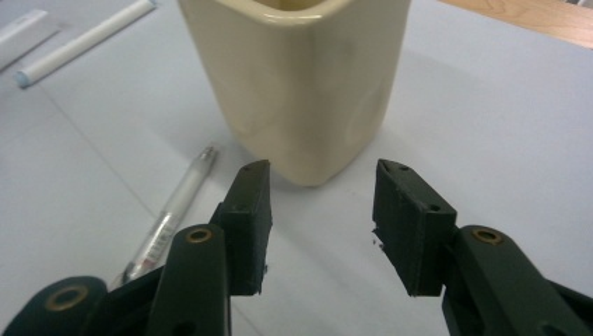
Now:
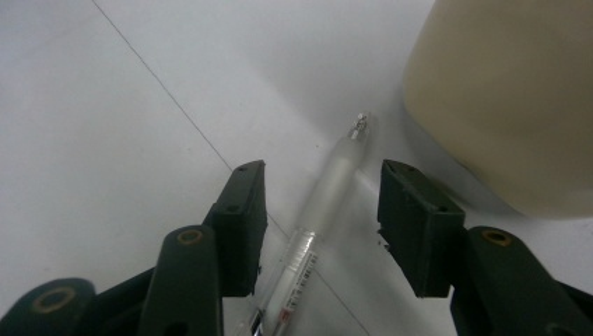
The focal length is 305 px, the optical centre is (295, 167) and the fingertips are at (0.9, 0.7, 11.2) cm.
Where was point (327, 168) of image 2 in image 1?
[186, 179]
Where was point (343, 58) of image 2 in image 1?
[205, 114]
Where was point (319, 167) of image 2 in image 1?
[181, 179]
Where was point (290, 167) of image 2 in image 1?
[166, 183]
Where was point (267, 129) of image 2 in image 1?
[155, 162]
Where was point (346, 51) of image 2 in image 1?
[207, 110]
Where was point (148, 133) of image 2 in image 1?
[82, 176]
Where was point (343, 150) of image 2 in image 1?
[195, 166]
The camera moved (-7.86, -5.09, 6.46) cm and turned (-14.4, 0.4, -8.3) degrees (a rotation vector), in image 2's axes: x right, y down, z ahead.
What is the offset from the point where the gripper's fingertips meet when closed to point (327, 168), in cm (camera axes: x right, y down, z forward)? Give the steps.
Same point in image 1: (186, 179)
Lens distortion: small
Without the rotation = (186, 179) rotated by (14.4, -0.4, 8.3) degrees = (185, 85)
Parallax in x = 185 - 327 = -142 px
Pixels from centre = 185 - 295 = -110 px
Depth = (focal length * move right - pixels from centre * move ahead) / parallax = (305 * (-7.86) - (-110) * 6.46) / (-142) = (-2397.3 - (-710.6)) / (-142) = -1686.7 / (-142) = 11.9 cm
Right of the camera = (x - centre x) * depth / focal length = (327 - 295) * 11.9 / 305 = 1.2 cm
Down from the camera = (y - centre y) * depth / focal length = (168 - 167) * 11.9 / 305 = 0.0 cm
Offset = (right, down, depth) - fingertips = (1.2, 0.0, 11.9) - (0.9, 0.7, 11.2) = (0.3, -0.7, 0.7) cm
Between the fingers? maybe
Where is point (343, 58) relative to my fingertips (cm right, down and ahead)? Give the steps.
Same point in image 1: (205, 114)
Lens distortion: small
Without the rotation = (205, 114) rotated by (14.4, -0.4, 8.3) degrees = (210, 15)
Parallax in x = 210 - 343 = -133 px
Pixels from centre = 210 - 295 = -85 px
Depth = (focal length * move right - pixels from centre * move ahead) / parallax = (305 * (-7.86) - (-85) * 6.46) / (-133) = (-2397.3 - (-549.1)) / (-133) = -1848.2 / (-133) = 13.9 cm
Right of the camera = (x - centre x) * depth / focal length = (343 - 295) * 13.9 / 305 = 2.2 cm
Down from the camera = (y - centre y) * depth / focal length = (58 - 167) * 13.9 / 305 = -5.0 cm
Offset = (right, down, depth) - fingertips = (2.2, -5.0, 13.9) - (0.9, 0.7, 11.2) = (1.3, -5.7, 2.7) cm
Between the fingers? no
